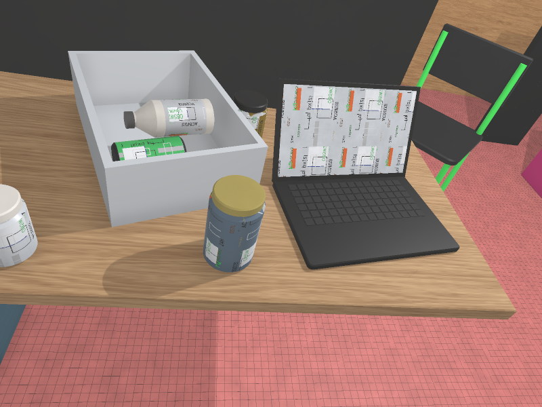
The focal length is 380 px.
nearest to cam (the jar near column 233, row 222|the bottle near column 172, row 117)	The jar
farther item, the point at column 218, row 254 vs the laptop near column 351, row 173	The laptop near column 351, row 173
distant one of the point at column 513, row 230, the point at column 398, row 184	The point at column 513, row 230
distance from camera to the point at column 263, row 241	0.653 metres
nearest pick (the point at column 35, row 129, the point at column 54, row 334)	The point at column 35, row 129
the bottle near column 172, row 117 ↔ the laptop near column 351, row 173 distance	0.381 metres
measured depth of the point at column 260, row 207	0.521 metres
